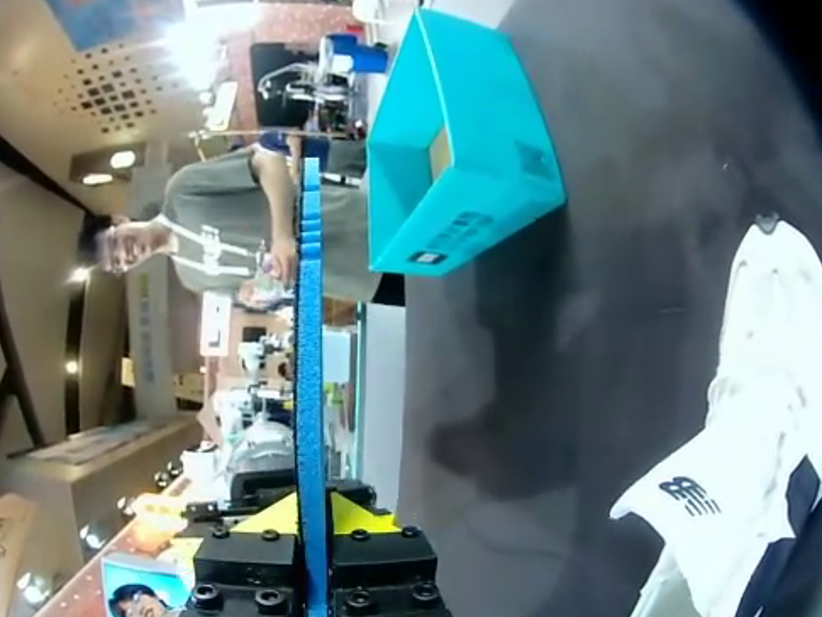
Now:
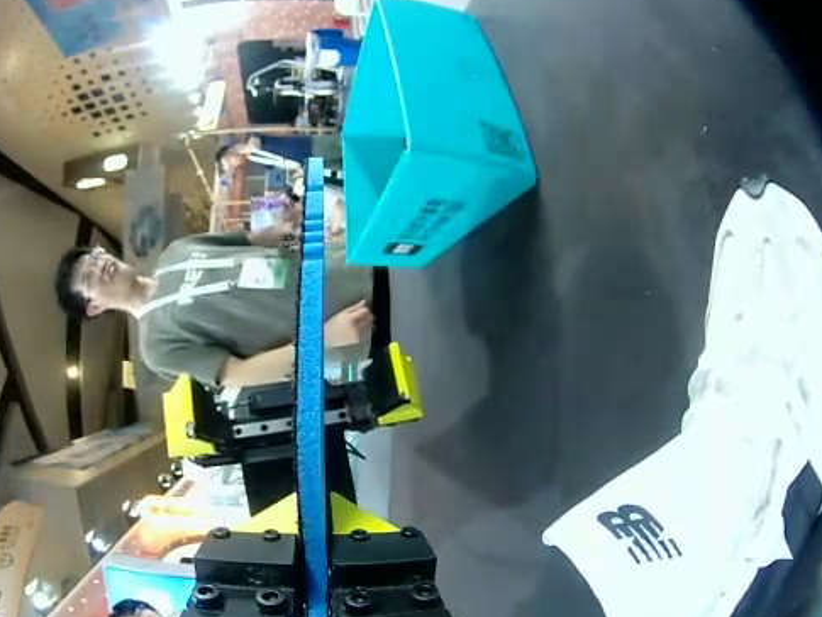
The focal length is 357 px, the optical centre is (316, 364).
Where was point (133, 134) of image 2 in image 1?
[141, 132]
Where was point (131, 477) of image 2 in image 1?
[127, 474]
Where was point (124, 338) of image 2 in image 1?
[125, 335]
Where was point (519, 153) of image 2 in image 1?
[550, 173]
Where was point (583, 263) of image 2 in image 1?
[606, 279]
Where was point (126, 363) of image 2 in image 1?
[125, 360]
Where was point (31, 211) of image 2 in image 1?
[37, 203]
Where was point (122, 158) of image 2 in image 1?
[130, 155]
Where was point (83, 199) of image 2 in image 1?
[89, 194]
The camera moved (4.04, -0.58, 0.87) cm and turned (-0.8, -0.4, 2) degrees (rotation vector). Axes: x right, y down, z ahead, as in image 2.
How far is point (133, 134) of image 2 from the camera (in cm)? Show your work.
In image 1: (141, 132)
Lens distortion: too large to triangulate
Estimated depth ≈ 467.4 cm
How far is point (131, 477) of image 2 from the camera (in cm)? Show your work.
In image 1: (127, 474)
Lens distortion: too large to triangulate
Estimated depth ≈ 533.4 cm
